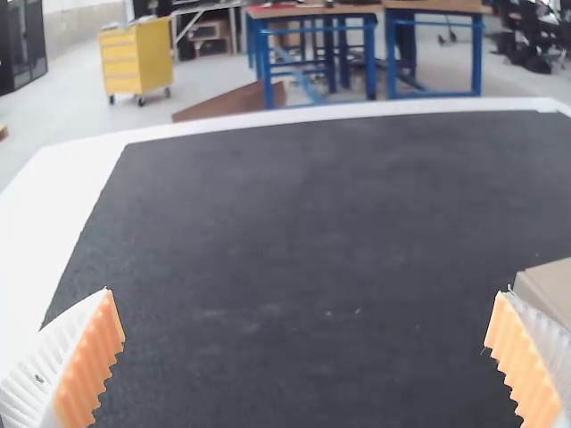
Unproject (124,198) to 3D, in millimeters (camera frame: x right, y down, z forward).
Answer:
(-270, -36, 683)

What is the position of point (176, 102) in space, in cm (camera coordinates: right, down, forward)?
(-124.0, -113.1, 438.7)

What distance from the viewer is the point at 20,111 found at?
521.0cm

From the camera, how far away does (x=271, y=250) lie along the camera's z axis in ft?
1.74

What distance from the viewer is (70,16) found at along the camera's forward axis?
6706 mm

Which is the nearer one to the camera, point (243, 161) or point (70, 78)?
point (243, 161)

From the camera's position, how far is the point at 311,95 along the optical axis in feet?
11.38

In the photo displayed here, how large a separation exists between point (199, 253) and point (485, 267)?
0.31 meters

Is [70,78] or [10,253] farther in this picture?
[70,78]

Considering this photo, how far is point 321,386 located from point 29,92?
799.5cm

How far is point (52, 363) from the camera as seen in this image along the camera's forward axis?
0.302 ft

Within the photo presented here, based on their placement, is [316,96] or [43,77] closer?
[316,96]

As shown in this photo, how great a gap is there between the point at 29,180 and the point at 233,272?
1.853 feet

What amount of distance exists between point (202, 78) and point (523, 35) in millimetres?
4296

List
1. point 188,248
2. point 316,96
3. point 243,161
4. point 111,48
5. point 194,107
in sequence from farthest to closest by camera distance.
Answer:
point 111,48 > point 316,96 > point 194,107 > point 243,161 > point 188,248

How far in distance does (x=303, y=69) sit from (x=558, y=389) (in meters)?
4.86

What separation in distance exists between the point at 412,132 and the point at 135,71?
4.25 meters

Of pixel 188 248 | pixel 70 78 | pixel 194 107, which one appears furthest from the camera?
pixel 70 78

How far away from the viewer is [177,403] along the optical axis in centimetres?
33.8

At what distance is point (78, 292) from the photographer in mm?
468

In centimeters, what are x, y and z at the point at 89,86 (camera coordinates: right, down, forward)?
(-298.4, -187.4, 588.8)

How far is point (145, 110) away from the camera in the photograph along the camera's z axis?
4.27 meters

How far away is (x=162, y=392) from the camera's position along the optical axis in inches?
13.65
